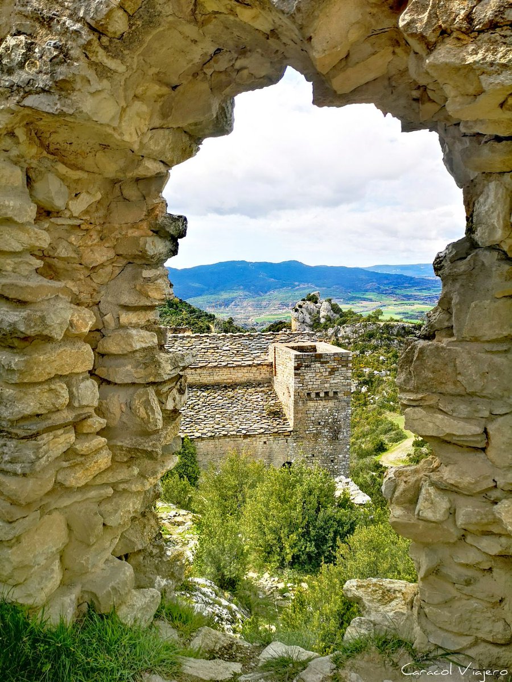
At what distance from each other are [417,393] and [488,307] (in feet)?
2.45

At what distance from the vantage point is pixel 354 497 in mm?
11773

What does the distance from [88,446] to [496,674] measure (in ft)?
10.2

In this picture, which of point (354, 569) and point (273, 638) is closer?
point (273, 638)

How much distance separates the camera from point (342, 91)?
3023 millimetres

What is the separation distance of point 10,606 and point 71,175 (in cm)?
288

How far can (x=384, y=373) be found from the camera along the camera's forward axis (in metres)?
24.3

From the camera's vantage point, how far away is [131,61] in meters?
2.86

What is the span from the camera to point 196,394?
49.8 feet

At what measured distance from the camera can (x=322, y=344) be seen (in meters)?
15.6

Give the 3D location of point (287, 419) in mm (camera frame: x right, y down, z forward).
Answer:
(982, 2496, 14008)

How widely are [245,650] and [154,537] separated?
3.98 ft

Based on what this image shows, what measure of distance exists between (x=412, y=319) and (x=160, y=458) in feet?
129

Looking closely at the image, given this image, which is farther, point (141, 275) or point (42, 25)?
point (141, 275)

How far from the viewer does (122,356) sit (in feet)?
11.9

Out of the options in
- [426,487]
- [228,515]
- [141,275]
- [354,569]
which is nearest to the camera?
[426,487]

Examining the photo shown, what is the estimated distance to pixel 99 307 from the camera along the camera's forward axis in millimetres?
3613

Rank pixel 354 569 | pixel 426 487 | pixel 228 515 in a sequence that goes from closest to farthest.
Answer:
pixel 426 487 → pixel 354 569 → pixel 228 515

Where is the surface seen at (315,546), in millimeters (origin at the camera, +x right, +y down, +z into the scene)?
(1143, 3953, 8500)

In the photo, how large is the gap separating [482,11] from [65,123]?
2483 mm

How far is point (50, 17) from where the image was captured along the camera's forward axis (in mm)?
2721

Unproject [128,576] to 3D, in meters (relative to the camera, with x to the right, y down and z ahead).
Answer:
(-0.98, 1.81, 3.41)

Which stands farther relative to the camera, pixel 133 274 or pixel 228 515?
pixel 228 515
